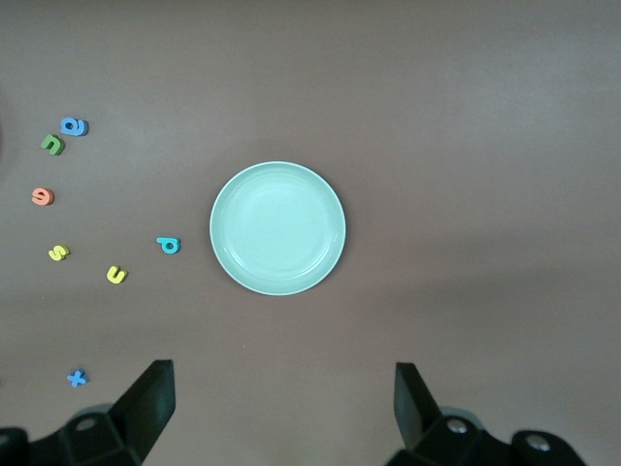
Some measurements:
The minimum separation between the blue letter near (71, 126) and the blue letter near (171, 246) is 18.2 centimetres.
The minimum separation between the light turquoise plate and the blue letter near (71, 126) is 21.2 centimetres.
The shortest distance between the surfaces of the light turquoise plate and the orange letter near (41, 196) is 24.3 centimetres.
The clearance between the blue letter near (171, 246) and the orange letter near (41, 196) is 16.3 centimetres.
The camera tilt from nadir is 9 degrees.
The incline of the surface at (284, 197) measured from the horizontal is 1 degree.
